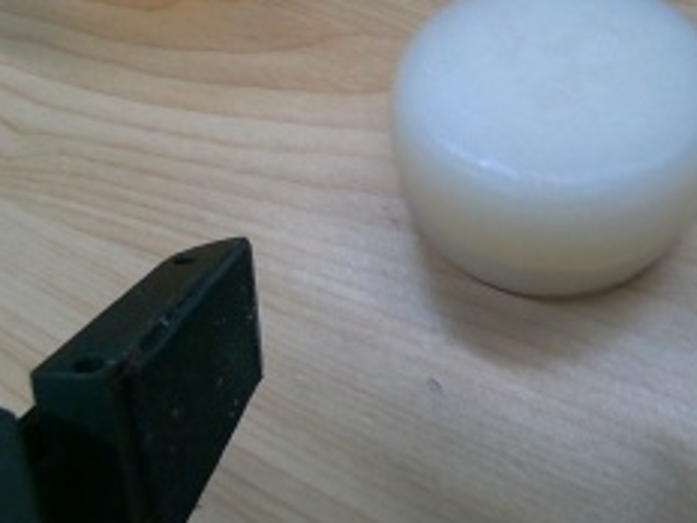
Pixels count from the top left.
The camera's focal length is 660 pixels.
Between point <629, 241> and point <350, 214>, the one lying at greater depth is point <350, 214>.
The actual distance between the white puck at pixel <563, 121> and point <629, 241> is close to 2.5 centimetres.
Relative to point <193, 269>, the white puck at pixel <563, 121> is further back by 2.4 centimetres.
Measured from the camera, point <346, 425> is 12.9 centimetres away.
